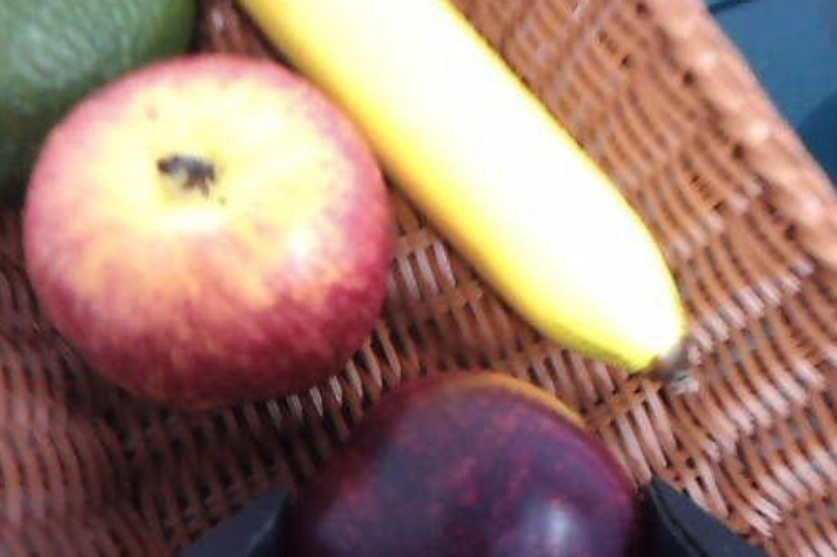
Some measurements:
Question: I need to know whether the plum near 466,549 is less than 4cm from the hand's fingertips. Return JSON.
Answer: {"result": true}

